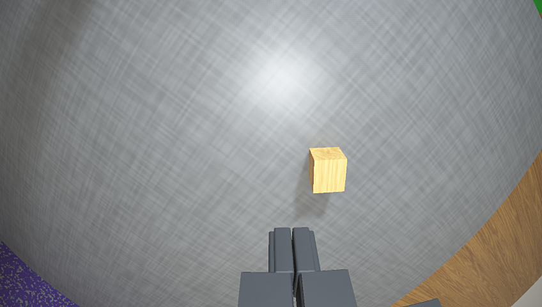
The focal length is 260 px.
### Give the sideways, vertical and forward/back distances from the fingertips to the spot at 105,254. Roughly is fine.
Getting the fingertips onto the spot at 105,254 requires moving 11 in left, 7 in down and 5 in forward.

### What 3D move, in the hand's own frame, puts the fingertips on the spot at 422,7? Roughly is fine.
Getting the fingertips onto the spot at 422,7 requires moving 6 in right, 5 in up and 6 in forward.

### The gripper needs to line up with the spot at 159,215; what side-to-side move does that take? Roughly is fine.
Measured sideways from the fingers, the position of the spot at 159,215 is 6 in left.

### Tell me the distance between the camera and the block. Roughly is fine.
From the viewpoint of this photo, the block is 9 in away.

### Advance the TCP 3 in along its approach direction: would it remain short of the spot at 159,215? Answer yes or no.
Yes.

